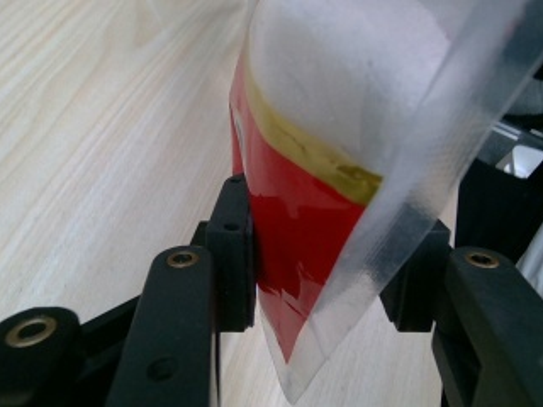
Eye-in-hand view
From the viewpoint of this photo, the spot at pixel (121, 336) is 69mm away.
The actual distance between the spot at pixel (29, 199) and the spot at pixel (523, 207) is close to 391mm.
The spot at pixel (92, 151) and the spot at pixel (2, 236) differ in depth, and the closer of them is the spot at pixel (2, 236).
